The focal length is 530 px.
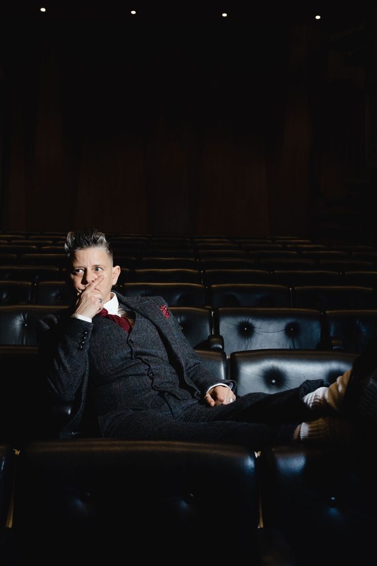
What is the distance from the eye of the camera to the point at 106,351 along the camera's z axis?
4.41 ft

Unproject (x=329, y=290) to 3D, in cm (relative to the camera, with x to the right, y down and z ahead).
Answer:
(67, 3, 254)

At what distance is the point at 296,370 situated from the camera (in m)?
1.40

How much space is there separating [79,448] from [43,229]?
8.21 m

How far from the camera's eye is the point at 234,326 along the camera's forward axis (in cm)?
199

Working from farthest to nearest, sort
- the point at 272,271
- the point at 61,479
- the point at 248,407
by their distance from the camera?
1. the point at 272,271
2. the point at 248,407
3. the point at 61,479

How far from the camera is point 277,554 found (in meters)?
0.74

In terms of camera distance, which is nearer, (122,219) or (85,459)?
(85,459)

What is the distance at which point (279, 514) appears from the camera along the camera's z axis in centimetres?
86

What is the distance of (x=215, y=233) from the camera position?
9.09 meters

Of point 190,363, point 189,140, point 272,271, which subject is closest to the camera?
point 190,363

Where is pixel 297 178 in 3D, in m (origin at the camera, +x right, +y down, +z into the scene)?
(1.74, -1.67, 8.42)

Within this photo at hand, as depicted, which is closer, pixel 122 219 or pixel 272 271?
pixel 272 271

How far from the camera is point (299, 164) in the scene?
330 inches

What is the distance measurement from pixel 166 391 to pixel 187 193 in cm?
788

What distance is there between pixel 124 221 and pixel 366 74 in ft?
14.5

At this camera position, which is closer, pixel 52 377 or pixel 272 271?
pixel 52 377

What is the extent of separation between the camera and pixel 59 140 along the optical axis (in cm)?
860

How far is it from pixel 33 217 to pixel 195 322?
24.1ft

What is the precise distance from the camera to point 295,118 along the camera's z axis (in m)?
8.42

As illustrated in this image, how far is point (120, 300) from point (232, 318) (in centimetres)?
60

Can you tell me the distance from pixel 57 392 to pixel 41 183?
26.1 feet

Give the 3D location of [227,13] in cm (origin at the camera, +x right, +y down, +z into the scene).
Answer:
(55, -379, 736)
